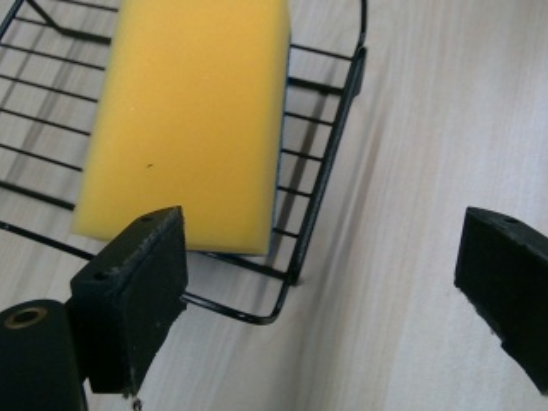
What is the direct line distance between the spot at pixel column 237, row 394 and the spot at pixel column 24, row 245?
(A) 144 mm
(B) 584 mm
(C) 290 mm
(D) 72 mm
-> A
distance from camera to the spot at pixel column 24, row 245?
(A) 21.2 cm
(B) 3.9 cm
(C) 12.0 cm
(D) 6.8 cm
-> A
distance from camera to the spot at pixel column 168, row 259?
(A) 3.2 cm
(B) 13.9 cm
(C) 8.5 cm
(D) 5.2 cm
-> C
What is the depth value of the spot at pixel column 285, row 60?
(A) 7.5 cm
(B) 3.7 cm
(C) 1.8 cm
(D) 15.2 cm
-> D
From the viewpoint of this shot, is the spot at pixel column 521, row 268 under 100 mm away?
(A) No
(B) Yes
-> B
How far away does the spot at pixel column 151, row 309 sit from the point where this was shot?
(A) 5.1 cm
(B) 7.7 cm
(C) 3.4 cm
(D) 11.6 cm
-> B
